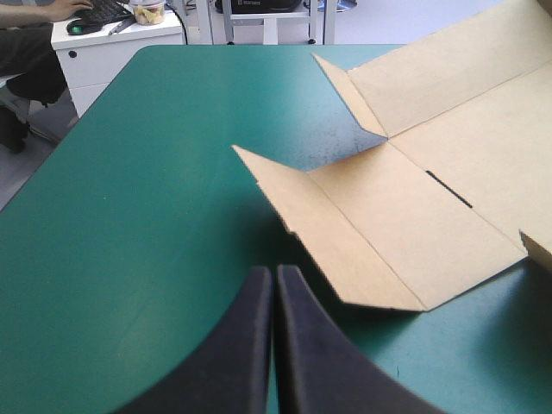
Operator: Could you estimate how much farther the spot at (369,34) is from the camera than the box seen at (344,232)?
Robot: 1.97 meters
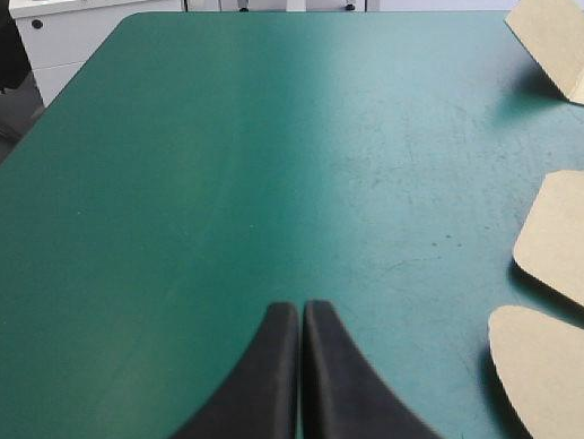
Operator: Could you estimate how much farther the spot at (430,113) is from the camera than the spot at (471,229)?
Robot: 0.13 meters
